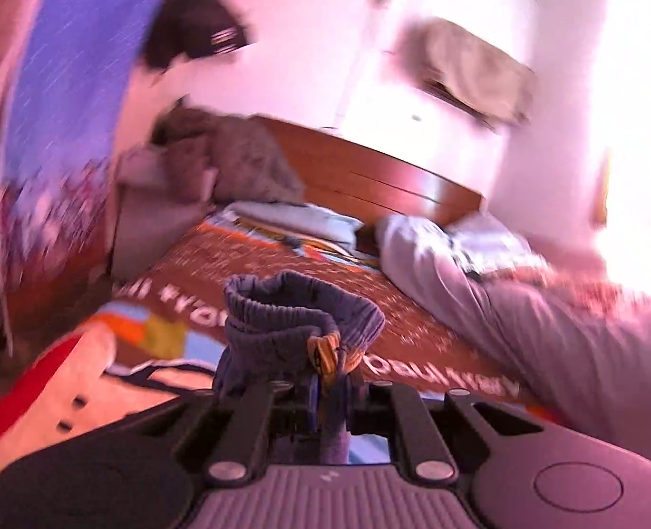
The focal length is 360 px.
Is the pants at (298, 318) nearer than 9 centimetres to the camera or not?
No

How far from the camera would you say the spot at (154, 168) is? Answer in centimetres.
About 125 centimetres

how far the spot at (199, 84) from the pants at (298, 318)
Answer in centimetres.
About 202 centimetres

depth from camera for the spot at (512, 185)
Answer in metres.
About 1.89 metres

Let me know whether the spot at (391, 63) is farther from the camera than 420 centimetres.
No

